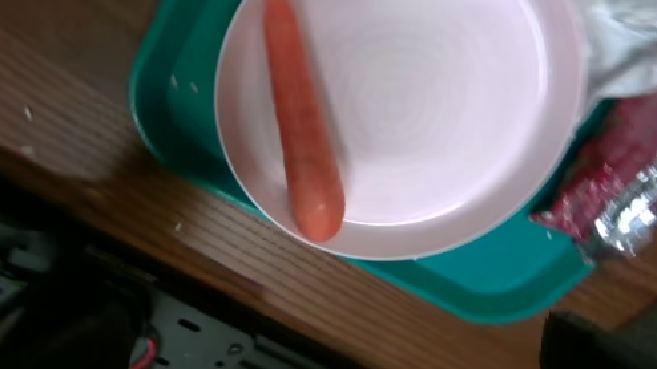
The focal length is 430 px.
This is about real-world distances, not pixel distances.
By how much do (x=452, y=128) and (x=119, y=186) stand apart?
19.8 cm

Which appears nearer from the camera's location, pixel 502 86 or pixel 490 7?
pixel 490 7

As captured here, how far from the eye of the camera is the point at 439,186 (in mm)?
259

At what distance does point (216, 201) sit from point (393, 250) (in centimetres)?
11.2

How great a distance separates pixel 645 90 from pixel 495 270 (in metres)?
0.147

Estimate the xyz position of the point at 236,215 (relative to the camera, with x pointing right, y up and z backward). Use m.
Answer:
(-0.057, -0.019, -0.272)

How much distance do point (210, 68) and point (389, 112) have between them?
0.097 m

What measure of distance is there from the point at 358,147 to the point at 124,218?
151mm

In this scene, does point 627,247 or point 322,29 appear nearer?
point 322,29

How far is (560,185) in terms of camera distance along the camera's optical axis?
9.89 inches

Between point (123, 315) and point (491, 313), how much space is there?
0.879 ft

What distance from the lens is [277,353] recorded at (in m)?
0.312

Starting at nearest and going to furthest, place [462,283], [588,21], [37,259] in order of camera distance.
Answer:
[588,21], [37,259], [462,283]

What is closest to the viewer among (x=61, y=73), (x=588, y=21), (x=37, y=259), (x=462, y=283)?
(x=588, y=21)

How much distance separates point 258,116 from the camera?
0.747 ft

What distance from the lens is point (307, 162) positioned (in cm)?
22.0

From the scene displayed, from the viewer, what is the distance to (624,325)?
33.5cm

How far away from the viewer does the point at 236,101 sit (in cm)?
21.8

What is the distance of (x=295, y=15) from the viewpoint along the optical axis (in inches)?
8.04

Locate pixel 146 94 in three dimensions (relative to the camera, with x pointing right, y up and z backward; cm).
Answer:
(-9.2, 4.5, -21.8)

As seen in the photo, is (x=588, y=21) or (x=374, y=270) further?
(x=374, y=270)

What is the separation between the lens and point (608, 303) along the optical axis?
1.061 ft

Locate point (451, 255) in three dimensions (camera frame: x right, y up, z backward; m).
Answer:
(0.082, -0.048, -0.289)
